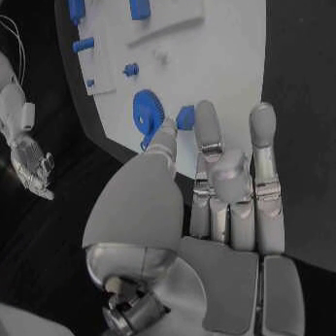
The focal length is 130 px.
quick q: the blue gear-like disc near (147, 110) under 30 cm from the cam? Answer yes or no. Yes.
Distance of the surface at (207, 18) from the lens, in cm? 8.2 cm.
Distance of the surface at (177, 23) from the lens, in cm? 9.3 cm.
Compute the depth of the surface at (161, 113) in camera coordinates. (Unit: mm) 166 mm.
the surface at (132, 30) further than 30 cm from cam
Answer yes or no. No.
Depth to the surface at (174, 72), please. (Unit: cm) 13.2 cm.
